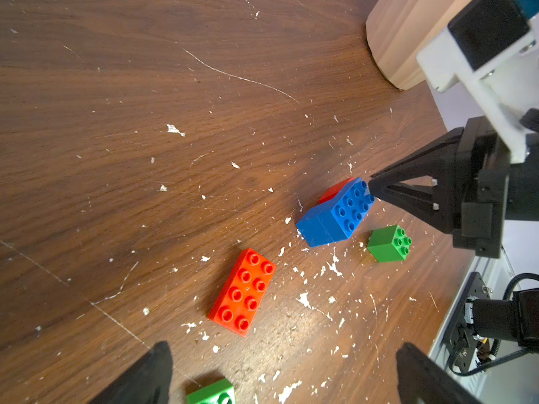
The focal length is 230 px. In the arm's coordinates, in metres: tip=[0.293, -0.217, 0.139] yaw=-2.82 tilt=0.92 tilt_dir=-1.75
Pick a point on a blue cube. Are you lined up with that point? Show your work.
Blue cube: at (327, 224)
Spot straight below the gripper: (207, 316)
Error right in the picture: about 0.099 m
Error up in the picture: about 0.077 m
Picture right, in the arm's axes = (cos(yaw), sin(yaw)) = (cos(-2.82), sin(-2.82)) = (-0.949, -0.316)
Picture up, in the arm's axes = (-sin(yaw), cos(yaw)) = (0.316, -0.949)
Move = error right * picture right + error up * picture up = 0.099 * (-0.949, -0.316) + 0.077 * (0.316, -0.949) = (-0.070, -0.104) m
Target = tip + move = (0.293, -0.217) + (-0.070, -0.104) = (0.223, -0.321) m
Distance to move = sqrt((-0.070)^2 + (-0.104)^2) = 0.125 m
Lined up (within 0.02 m)? 0.125 >= 0.02, so no
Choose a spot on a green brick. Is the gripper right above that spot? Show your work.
Green brick: at (389, 244)
Spot straight below the gripper: (207, 316)
Error right in the picture: about 0.209 m
Error up in the picture: about 0.068 m
Picture right, in the arm's axes = (cos(yaw), sin(yaw)) = (cos(-2.82), sin(-2.82)) = (-0.949, -0.316)
Picture up, in the arm's axes = (-sin(yaw), cos(yaw)) = (0.316, -0.949)
Move = error right * picture right + error up * picture up = 0.209 * (-0.949, -0.316) + 0.068 * (0.316, -0.949) = (-0.177, -0.131) m
Target = tip + move = (0.293, -0.217) + (-0.177, -0.131) = (0.116, -0.348) m
Distance to move = sqrt((-0.177)^2 + (-0.131)^2) = 0.220 m
Lined up (within 0.02 m)? 0.220 >= 0.02, so no
